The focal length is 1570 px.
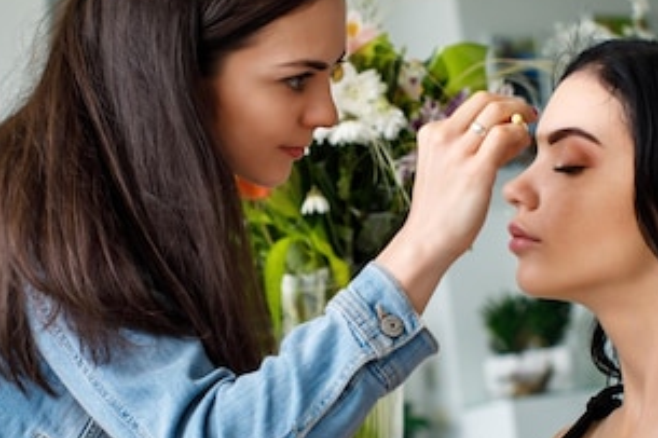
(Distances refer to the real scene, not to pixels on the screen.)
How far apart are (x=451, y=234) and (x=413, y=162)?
90 centimetres

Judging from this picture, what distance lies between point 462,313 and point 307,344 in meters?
2.90

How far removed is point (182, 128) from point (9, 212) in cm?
15

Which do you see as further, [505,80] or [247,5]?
[505,80]

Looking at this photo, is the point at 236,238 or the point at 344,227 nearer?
the point at 236,238

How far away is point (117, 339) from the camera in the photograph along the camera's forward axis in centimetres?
111

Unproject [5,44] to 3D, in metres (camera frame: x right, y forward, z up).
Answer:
(-0.55, 2.67, 0.30)

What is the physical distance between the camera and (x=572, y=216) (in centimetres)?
133

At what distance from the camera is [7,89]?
7.76ft

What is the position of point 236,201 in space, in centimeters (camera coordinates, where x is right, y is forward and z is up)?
(-7, 126, 1)

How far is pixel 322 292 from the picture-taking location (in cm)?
196

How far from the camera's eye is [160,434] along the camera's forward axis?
107 cm

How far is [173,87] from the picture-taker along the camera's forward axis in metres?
1.23

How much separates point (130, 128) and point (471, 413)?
2562 mm

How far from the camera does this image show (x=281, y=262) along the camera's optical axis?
1983mm

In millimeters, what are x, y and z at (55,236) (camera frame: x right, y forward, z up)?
(-198, 1136, -13)

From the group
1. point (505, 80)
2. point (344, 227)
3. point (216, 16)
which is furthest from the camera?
point (505, 80)

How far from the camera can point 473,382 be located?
388 cm

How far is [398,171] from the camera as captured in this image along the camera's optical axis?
78.1 inches

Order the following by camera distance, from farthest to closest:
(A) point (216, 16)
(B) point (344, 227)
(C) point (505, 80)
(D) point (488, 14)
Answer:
(D) point (488, 14) > (C) point (505, 80) > (B) point (344, 227) > (A) point (216, 16)

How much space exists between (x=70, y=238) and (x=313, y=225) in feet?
2.89

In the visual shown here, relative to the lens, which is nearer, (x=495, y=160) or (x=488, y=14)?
(x=495, y=160)

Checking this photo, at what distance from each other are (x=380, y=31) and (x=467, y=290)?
187 centimetres
